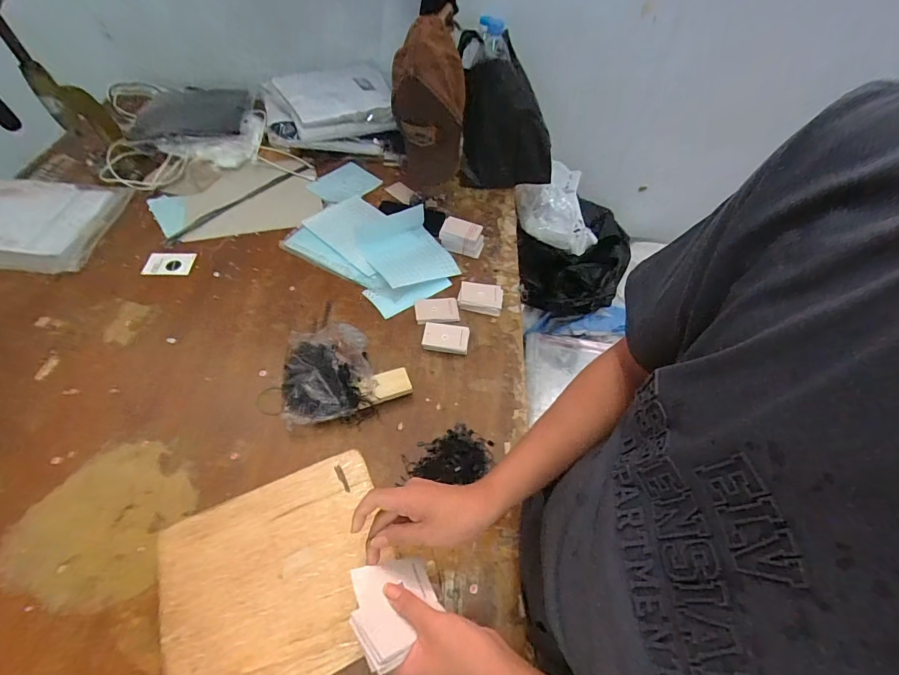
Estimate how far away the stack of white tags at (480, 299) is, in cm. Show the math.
Opposite edges: (457, 295), (502, 301)
Actual span ≈ 9.2 cm
Span in pixels = √((502 - 457)² + (301 - 295)²) = 45 px
Focal length ≈ 400 px
Distance from the camera = focal length · actual span / span in pixels = 400 · 9.2 / 45 = 81.8 cm
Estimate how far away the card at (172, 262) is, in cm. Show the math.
Opposite edges: (145, 264), (193, 264)
Actual span ≈ 10.2 cm
Span in pixels = 193 - 145 = 48 px
Distance from the camera = focal length · actual span / span in pixels = 400 · 10.2 / 48 = 85.0 cm
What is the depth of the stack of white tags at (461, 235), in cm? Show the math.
Opposite edges: (439, 231), (483, 245)
Actual span ≈ 10.2 cm
Span in pixels = √((483 - 439)² + (245 - 231)²) = 46 px
Distance from the camera = focal length · actual span / span in pixels = 400 · 10.2 / 46 = 88.7 cm
